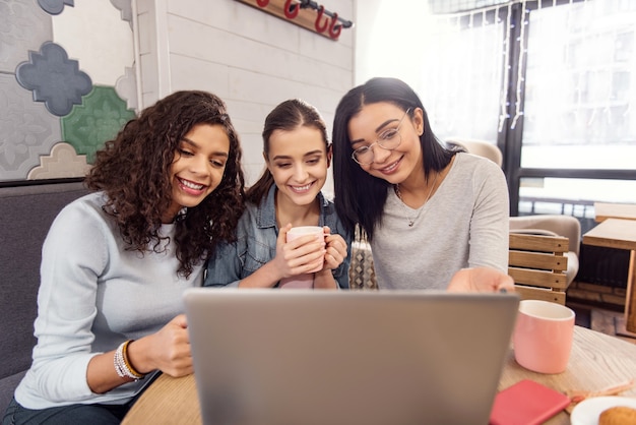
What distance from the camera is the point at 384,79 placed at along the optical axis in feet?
4.05

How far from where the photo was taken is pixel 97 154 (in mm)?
1066

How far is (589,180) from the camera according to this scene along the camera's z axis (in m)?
3.11

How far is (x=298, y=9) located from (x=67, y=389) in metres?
1.96

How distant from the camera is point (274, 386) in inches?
17.3

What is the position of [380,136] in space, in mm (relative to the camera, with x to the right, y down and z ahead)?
(178, -216, 1167)

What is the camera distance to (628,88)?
284 centimetres

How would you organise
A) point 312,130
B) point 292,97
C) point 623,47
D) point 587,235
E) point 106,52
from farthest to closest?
point 623,47
point 292,97
point 587,235
point 106,52
point 312,130

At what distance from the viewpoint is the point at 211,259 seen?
3.76 feet

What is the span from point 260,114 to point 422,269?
122 centimetres

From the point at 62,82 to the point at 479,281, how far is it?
4.54ft

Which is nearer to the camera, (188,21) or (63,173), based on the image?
(63,173)

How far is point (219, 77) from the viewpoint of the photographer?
1.85m

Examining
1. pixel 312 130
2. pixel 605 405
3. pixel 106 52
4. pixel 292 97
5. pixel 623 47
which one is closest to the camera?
pixel 605 405

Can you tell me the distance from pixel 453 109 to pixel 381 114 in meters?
2.53

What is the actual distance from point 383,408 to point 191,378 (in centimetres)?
42

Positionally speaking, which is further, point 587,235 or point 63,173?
point 587,235

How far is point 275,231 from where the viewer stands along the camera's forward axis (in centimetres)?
128

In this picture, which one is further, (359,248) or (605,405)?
(359,248)

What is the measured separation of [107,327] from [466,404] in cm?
86

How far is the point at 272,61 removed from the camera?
2111 mm

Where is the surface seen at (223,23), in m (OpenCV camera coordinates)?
(-0.43, -0.85, 1.83)

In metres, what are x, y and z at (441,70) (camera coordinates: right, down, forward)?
(1.03, -1.19, 3.43)
